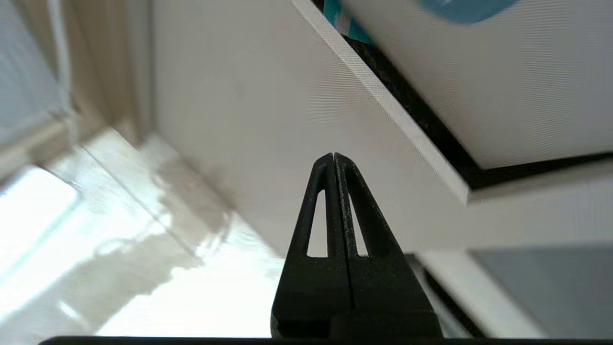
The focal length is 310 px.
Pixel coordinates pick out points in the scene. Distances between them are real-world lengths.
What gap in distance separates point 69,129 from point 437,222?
0.648m

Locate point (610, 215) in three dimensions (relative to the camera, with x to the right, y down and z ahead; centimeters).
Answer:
(16.9, 2.2, 17.1)

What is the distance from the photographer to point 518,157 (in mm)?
194

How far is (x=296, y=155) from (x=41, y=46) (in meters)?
0.372

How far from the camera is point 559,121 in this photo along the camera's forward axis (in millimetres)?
164

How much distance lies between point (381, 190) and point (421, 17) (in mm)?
144

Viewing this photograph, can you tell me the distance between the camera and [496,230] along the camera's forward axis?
231 millimetres

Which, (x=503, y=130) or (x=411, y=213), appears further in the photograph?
(x=411, y=213)

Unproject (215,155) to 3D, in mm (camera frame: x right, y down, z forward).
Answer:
(-128, -30, 446)

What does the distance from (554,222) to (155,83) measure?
1.390 ft

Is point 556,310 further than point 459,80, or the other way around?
point 556,310

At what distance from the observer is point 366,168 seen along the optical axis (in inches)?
10.66

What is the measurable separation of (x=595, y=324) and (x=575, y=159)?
238 millimetres

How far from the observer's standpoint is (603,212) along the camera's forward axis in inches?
6.80

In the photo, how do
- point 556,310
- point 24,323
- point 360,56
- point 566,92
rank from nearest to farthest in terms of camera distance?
1. point 566,92
2. point 360,56
3. point 556,310
4. point 24,323

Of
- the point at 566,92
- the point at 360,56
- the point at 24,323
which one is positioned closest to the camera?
the point at 566,92

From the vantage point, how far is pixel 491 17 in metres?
0.151

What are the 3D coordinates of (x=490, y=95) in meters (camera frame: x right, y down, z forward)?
(0.107, -0.047, 0.179)

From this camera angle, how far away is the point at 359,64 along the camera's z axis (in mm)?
211

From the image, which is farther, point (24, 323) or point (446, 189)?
point (24, 323)

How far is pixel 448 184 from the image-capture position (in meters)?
0.232

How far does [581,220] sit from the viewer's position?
18.4 cm

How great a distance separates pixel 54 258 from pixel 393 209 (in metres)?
0.602
